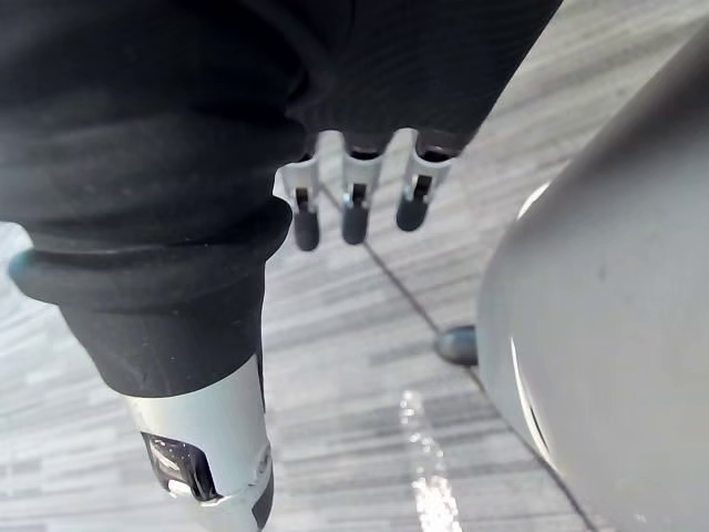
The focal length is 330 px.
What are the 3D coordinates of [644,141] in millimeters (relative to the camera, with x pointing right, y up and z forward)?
(111, 51, 123)

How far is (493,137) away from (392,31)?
652mm

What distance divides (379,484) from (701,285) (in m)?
0.59

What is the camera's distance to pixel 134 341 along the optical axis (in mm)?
64

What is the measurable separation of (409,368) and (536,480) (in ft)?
0.79

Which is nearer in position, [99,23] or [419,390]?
[99,23]

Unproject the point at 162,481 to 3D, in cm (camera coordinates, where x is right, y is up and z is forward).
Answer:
(-4.6, -5.2, 8.4)

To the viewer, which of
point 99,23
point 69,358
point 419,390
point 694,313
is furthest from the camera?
point 69,358

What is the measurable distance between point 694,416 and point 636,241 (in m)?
0.06

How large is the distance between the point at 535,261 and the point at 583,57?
651 millimetres

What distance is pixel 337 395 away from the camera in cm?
64.0

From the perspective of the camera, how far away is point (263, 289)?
7.8 cm

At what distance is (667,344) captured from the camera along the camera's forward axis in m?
0.12

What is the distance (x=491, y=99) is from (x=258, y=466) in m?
0.12

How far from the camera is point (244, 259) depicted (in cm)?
6.1

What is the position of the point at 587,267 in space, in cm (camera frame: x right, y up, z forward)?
(10.1, 0.4, 14.0)

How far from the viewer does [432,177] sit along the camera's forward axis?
173 mm

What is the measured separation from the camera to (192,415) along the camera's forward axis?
0.08 meters

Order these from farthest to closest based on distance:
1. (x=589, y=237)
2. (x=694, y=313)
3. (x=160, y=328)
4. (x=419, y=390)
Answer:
(x=419, y=390) > (x=589, y=237) > (x=694, y=313) > (x=160, y=328)

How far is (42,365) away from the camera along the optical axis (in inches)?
42.14

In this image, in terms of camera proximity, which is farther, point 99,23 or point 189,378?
point 189,378

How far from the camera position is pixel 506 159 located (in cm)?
60.0

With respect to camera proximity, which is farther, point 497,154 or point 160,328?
point 497,154
